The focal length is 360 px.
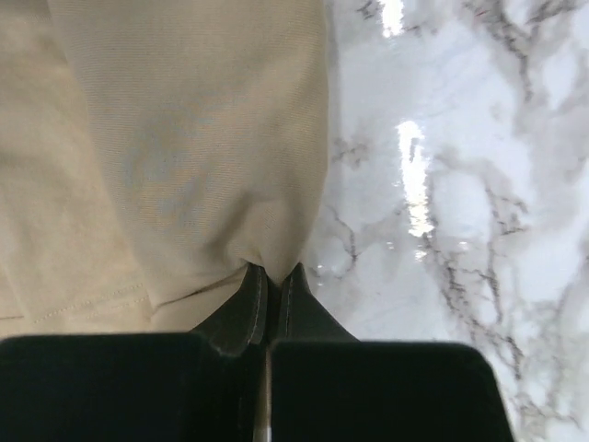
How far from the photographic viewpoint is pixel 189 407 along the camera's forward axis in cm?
3.8

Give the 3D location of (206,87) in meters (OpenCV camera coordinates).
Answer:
(-0.033, -0.051, 0.133)

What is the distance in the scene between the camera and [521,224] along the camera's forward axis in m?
0.174

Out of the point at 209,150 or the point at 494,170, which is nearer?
the point at 209,150

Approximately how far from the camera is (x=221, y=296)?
15.2cm

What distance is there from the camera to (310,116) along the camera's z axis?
133 mm

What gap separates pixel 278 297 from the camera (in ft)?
0.353

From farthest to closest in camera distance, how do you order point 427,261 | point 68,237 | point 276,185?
point 427,261 → point 68,237 → point 276,185

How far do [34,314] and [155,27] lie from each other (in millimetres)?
133

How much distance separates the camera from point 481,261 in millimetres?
181

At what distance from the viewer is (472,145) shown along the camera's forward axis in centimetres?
16.3

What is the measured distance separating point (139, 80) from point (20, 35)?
52 millimetres

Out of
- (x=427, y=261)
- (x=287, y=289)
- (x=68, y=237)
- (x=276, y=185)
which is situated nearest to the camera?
(x=287, y=289)

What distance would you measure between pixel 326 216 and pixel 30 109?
0.437 ft

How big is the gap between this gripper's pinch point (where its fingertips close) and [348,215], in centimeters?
4.6

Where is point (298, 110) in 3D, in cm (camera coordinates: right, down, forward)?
(0.1, -4.2, 13.2)

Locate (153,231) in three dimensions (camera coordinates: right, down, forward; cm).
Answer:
(-5.8, 0.3, 14.6)

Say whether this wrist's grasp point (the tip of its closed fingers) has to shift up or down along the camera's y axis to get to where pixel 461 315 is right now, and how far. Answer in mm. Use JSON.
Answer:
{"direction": "down", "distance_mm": 29}

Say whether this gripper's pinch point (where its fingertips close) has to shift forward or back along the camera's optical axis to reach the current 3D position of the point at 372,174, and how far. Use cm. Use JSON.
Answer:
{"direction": "forward", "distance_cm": 1.9}

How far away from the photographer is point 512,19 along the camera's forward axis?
14.8 cm

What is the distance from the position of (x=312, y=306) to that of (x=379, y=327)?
0.110 metres

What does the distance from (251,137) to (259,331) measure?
77mm

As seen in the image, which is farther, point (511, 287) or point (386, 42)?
point (511, 287)

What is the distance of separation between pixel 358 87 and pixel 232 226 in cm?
8.1

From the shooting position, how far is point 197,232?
14.2cm

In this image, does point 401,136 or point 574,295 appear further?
point 574,295

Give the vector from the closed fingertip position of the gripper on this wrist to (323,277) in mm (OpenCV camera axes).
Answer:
(20, 8, 35)
